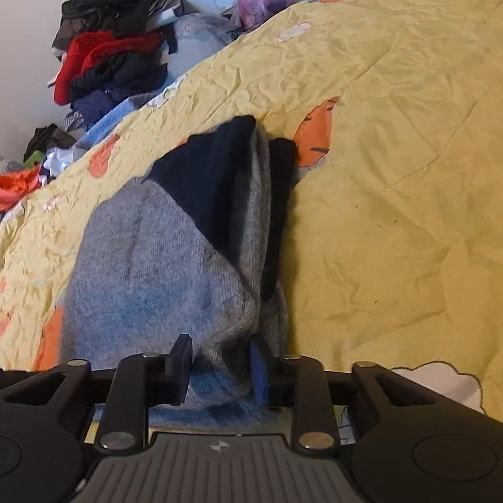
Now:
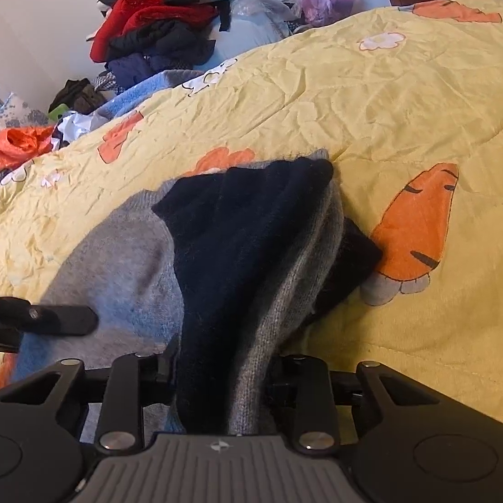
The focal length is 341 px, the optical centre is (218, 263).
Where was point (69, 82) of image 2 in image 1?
[37, 130]
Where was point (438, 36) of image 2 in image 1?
[335, 16]
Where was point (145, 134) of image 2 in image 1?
[125, 148]
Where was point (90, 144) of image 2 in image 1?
[79, 169]
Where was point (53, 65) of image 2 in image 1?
[19, 116]
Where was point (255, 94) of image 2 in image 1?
[205, 96]
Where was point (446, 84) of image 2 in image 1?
[336, 49]
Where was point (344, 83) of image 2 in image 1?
[267, 71]
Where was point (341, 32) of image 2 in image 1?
[265, 33]
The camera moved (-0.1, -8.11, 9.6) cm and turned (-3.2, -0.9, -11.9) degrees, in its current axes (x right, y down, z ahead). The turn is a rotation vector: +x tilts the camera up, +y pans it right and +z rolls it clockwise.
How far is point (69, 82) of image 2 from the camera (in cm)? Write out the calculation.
Same point in image 1: (37, 130)
Lens distortion: too large to triangulate
Depth ≈ 232.5 cm
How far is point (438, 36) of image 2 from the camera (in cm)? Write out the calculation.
Same point in image 1: (335, 16)
Lens distortion: too large to triangulate
Depth ≈ 26.4 cm
